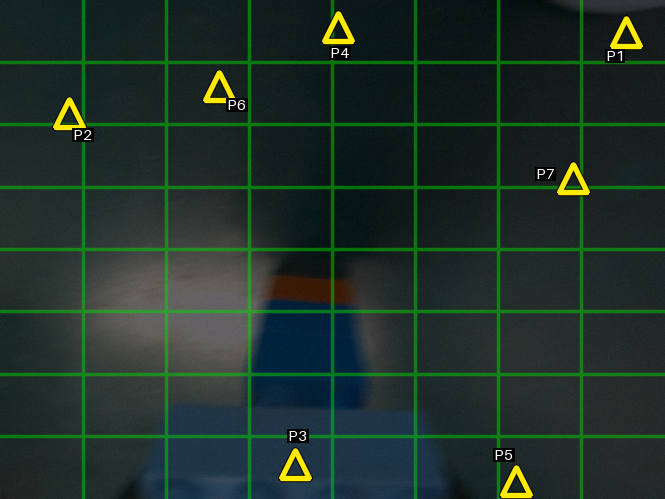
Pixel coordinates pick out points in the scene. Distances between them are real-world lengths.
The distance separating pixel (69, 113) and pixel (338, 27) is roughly 3.9 inches.
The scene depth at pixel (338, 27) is 4.9 inches.
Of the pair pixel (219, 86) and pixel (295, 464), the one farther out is pixel (219, 86).
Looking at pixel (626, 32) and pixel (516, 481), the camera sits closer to pixel (626, 32).
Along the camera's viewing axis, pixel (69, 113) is 4.9 inches out.
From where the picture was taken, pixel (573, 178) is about 5.8 inches away.
